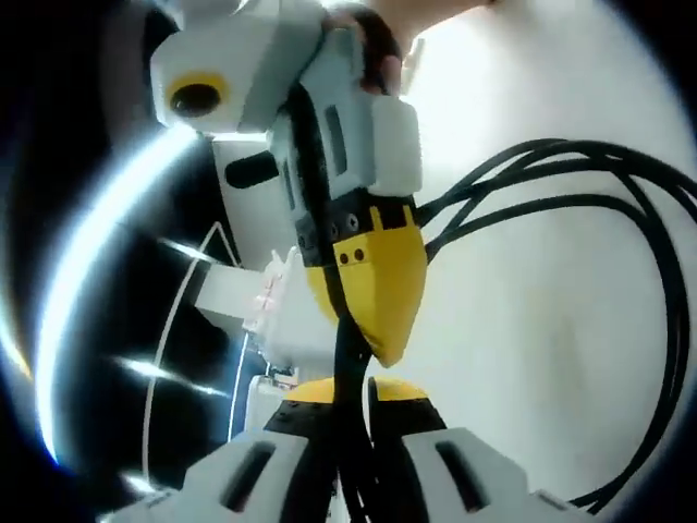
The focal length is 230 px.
How far from the camera would you say point (492,392) is (mm)? A rough figure will do. 100
how far away is point (345,209) from the camera in this shot
Give it in mm. A rough figure will do. 71
Between point (438,338) and point (398,293), what's closest to the camera? point (398,293)
Please report the distance between the lens and point (368,287). Give it in mm. A rough figure will do. 70
Of point (220,114) and point (450,412), which has the smaller depth? point (220,114)
